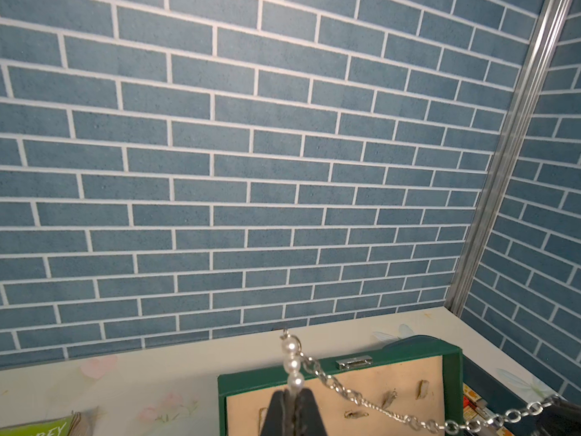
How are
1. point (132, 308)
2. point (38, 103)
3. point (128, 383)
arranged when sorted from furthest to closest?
point (132, 308) → point (128, 383) → point (38, 103)

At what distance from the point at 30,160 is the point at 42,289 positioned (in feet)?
0.615

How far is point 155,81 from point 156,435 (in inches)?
18.06

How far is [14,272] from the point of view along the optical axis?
0.420 m

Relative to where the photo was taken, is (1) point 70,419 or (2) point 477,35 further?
(2) point 477,35

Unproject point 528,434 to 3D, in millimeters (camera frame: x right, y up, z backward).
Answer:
(343, -291, -387)

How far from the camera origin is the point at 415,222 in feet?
2.156

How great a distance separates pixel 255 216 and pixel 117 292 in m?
0.264

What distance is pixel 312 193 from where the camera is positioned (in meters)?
0.547

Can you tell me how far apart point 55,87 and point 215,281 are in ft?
1.162

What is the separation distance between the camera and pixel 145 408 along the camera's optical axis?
15.89 inches

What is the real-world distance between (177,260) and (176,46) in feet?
1.019

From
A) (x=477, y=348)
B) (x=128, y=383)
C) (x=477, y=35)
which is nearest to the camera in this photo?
(x=128, y=383)

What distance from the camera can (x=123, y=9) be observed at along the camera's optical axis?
381mm

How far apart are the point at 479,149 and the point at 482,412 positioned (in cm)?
49.8

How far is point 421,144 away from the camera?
1.943ft

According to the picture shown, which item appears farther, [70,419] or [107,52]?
[107,52]

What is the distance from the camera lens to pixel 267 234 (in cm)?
54.2

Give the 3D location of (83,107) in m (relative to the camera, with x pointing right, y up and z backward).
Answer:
(-0.283, 0.141, -0.397)

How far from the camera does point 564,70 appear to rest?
563 millimetres

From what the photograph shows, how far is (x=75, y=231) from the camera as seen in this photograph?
0.433 metres

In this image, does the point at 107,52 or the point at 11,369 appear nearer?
the point at 107,52

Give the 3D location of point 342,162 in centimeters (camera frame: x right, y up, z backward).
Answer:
(10.0, 9.6, -54.7)
